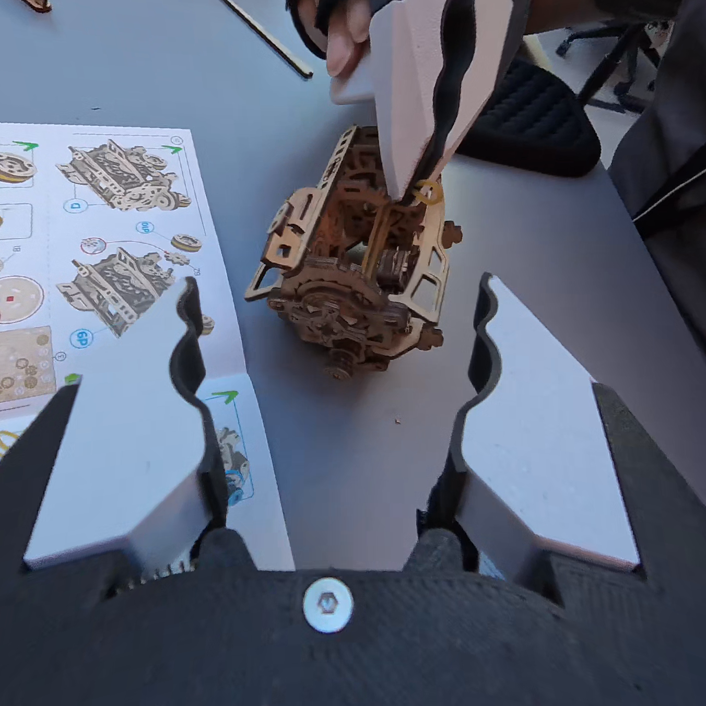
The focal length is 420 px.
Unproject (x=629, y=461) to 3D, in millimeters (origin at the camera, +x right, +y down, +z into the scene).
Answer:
(47, 18, 75)

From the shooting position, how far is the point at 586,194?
33.4 cm

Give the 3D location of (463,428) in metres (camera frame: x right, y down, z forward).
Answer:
(0.020, 0.013, 0.080)

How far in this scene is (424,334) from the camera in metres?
0.168

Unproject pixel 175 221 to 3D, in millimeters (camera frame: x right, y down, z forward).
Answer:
(-89, -67, 201)

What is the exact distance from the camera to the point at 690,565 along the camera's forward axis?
0.062m

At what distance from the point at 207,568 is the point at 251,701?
0.057 feet

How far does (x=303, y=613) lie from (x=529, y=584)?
0.035m

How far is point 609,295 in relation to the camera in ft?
0.956

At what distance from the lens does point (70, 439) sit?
76 millimetres

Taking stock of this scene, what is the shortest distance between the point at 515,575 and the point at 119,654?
0.178 feet

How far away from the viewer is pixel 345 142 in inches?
6.73

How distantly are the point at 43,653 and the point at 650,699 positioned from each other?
0.065 metres

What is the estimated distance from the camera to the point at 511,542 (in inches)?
2.65

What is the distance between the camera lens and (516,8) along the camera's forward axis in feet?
0.553

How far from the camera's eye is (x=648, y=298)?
30.3 cm

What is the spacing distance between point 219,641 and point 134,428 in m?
0.042
